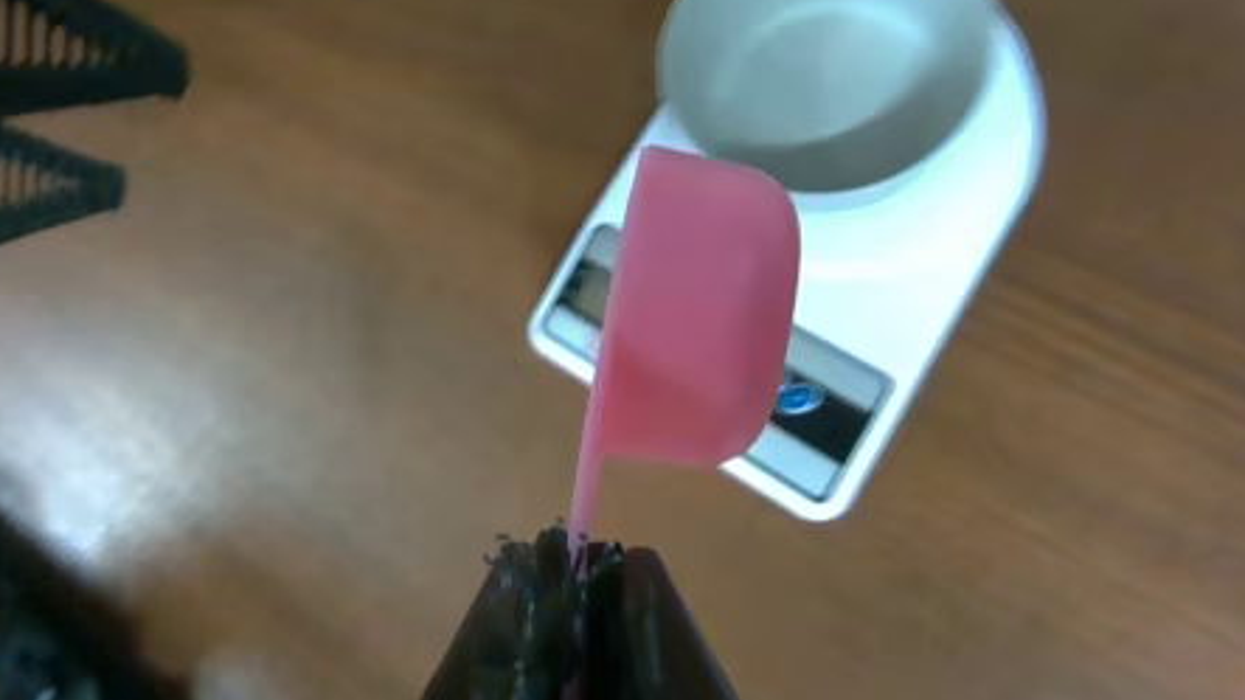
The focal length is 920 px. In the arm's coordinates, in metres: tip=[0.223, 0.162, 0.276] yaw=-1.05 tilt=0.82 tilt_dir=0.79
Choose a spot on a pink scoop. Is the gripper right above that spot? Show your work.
Pink scoop: pixel (689, 378)
Going straight down, the gripper lands at: (802, 600)
Error right in the picture ≈ 0.008 m, after correcting for the viewing angle (in raw pixels, the point is left of the landing spot)
Error up in the picture ≈ 0.026 m
Picture right, in the arm's axes = (cos(yaw), sin(yaw)) = (cos(-1.05), sin(-1.05)) = (0.498, -0.867)
Picture up, in the arm's axes = (-sin(yaw), cos(yaw)) = (0.867, 0.498)
Move = error right × picture right + error up × picture up = 0.008 × (0.498, -0.867) + 0.026 × (0.867, 0.498) = (0.027, 0.006) m
New position = tip + move = (0.223, 0.162) + (0.027, 0.006) = (0.250, 0.168) m
Distance to move = √(0.027² + 0.006²) = 0.028 m
Lined up (within 0.02 m)? 0.028 ≥ 0.02, so no
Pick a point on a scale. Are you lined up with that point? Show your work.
Scale: pixel (906, 234)
Going straight down, the gripper lands at: (802, 600)
Error right in the picture ≈ 0.051 m
Error up in the picture ≈ 0.132 m
Picture right, in the arm's axes = (cos(yaw), sin(yaw)) = (cos(-1.05), sin(-1.05)) = (0.498, -0.867)
Picture up, in the arm's axes = (-sin(yaw), cos(yaw)) = (0.867, 0.498)
Move = error right × picture right + error up × picture up = 0.051 × (0.498, -0.867) + 0.132 × (0.867, 0.498) = (0.140, 0.022) m
New position = tip + move = (0.223, 0.162) + (0.140, 0.022) = (0.363, 0.184) m
Distance to move = √(0.140² + 0.022²) = 0.142 m
Lined up (within 0.02 m)? 0.142 ≥ 0.02, so no
